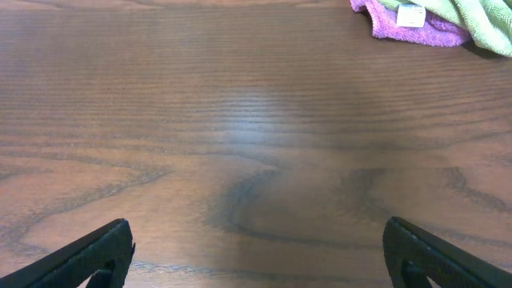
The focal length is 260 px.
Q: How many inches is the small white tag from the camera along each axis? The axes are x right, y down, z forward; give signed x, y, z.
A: (5.5, -4.6, 8.9)
